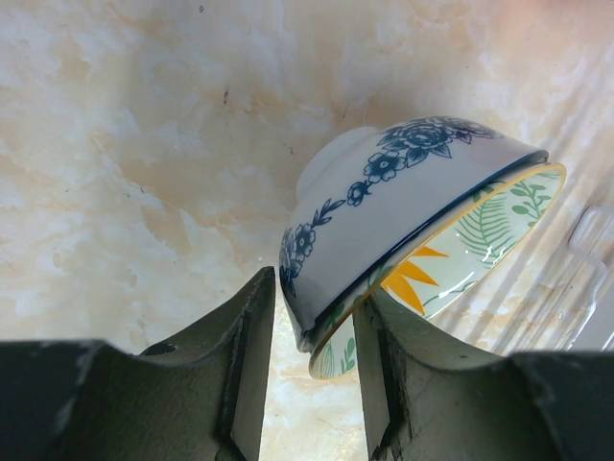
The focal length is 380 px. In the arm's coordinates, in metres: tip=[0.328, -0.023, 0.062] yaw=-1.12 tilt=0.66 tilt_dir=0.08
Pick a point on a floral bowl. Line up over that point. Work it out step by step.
Floral bowl: at (376, 191)
Spot straight below the gripper: (314, 279)
Gap right in the image ≈ 0.009 m
Gap up in the image ≈ 0.040 m
Image right, in the arm's axes = (cos(yaw), sin(yaw)) = (cos(-1.12), sin(-1.12)) = (0.436, -0.900)
Image up, in the arm's axes = (-sin(yaw), cos(yaw)) = (0.900, 0.436)
Move = gap right × image right + gap up × image up = 0.009 × (0.436, -0.900) + 0.040 × (0.900, 0.436) = (0.040, 0.009) m
New position = tip + move = (0.328, -0.023) + (0.040, 0.009) = (0.368, -0.014) m
Distance to move = √(0.040² + 0.009²) = 0.041 m
Lined up before moving (within 0.02 m)? 0.041 ≥ 0.02, so no
